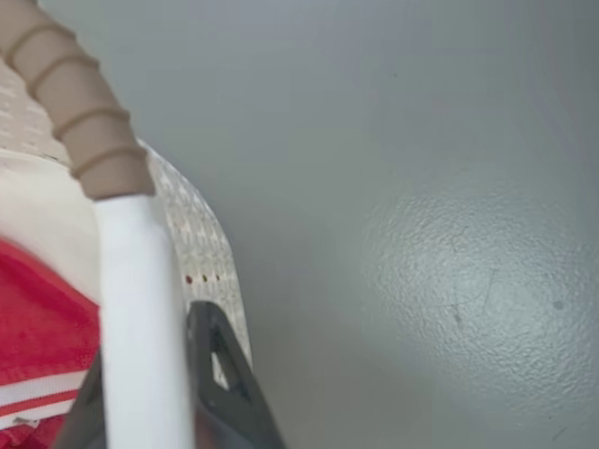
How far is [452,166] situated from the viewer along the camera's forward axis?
0.208m

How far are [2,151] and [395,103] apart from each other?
13.6 cm

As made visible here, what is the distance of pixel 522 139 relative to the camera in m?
0.212

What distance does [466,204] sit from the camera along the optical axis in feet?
0.678

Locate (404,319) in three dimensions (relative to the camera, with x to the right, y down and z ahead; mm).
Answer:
(36, 34, 205)

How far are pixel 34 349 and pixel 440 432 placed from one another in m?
0.140

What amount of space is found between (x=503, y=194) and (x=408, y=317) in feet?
0.168

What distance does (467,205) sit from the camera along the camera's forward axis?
207 millimetres

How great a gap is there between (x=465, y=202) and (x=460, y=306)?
3.5cm

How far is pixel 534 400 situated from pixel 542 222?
59 mm

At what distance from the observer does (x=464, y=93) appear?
21.4cm

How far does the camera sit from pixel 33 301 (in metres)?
0.162

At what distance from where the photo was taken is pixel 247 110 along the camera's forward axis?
0.216 meters

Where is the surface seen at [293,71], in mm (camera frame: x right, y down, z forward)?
(-3, -57, 215)

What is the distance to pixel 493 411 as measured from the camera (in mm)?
198

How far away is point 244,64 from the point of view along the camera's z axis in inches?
8.57

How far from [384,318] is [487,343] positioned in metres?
0.033

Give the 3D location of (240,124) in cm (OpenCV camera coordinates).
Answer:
(-2.3, -3.8, 21.6)
